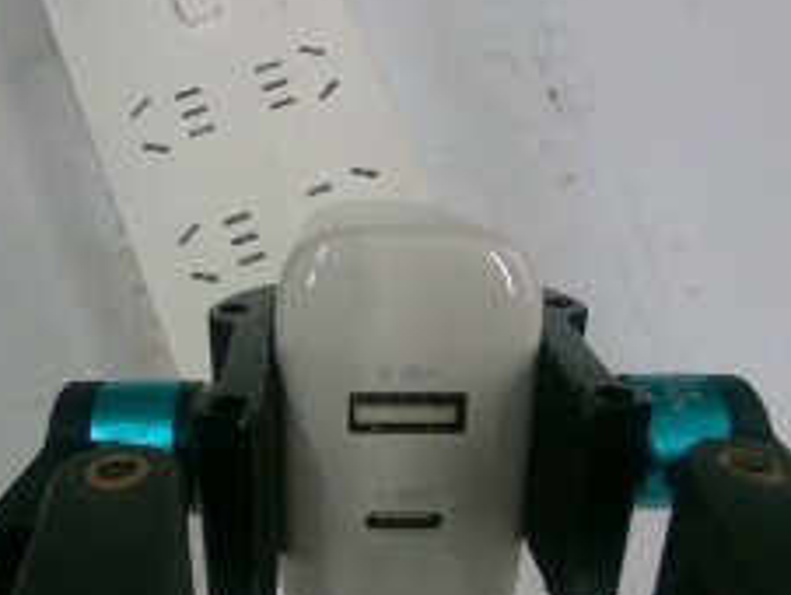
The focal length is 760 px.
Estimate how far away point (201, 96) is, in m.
0.224
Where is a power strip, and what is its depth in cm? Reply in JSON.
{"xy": [243, 120], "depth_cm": 22.3}
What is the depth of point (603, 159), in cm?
25.9
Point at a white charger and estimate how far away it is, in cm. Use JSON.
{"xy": [407, 292], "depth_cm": 9.4}
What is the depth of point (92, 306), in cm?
24.2
